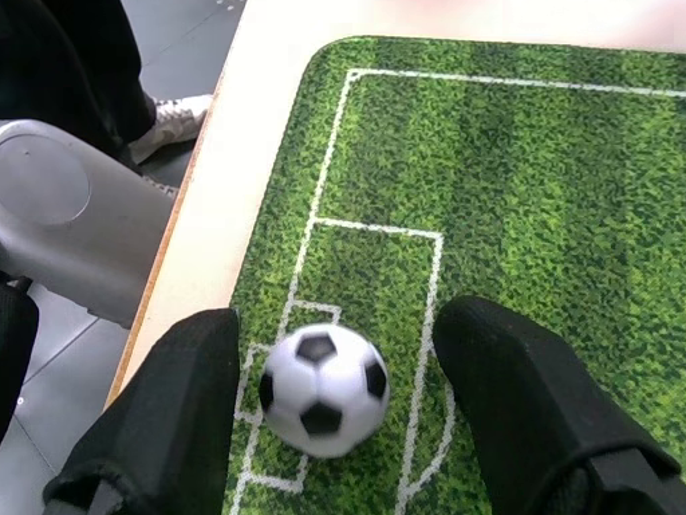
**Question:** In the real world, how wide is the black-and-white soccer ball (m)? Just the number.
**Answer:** 0.022

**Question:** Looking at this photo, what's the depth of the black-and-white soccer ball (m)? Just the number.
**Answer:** 0.086

